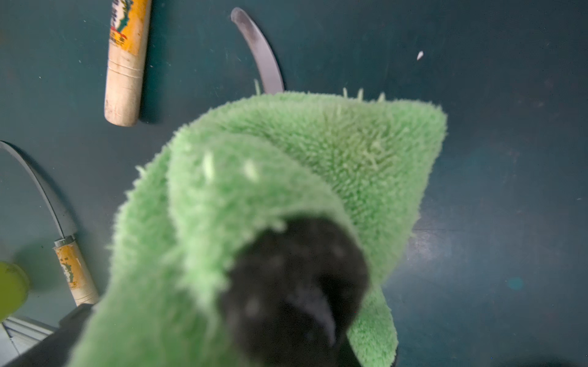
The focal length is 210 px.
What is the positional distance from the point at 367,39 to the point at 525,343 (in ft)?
0.775

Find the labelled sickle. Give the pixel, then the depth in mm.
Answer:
(123,63), 175 mm

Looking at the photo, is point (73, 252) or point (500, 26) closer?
point (500, 26)

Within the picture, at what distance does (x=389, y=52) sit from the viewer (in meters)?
0.135

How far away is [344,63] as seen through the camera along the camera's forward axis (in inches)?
5.69

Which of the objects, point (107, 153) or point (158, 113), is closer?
point (158, 113)

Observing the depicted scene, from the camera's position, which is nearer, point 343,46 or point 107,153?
point 343,46

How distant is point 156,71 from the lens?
0.192 meters

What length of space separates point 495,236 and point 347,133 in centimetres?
15.1

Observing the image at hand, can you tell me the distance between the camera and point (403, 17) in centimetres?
12.9

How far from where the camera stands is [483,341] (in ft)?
0.531

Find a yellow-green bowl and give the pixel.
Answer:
(9, 285)

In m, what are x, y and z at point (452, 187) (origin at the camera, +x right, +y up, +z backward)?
(0.107, -0.005, -0.143)

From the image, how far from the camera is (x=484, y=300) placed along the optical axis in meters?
0.154

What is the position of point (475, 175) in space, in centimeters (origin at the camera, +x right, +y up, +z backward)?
(11.8, 0.3, -13.7)

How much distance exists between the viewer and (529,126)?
12.3cm

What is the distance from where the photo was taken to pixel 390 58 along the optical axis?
136mm

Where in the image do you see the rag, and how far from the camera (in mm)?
[318, 152], 66 mm

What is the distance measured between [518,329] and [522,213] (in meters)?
0.086

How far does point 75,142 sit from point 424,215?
0.387 metres
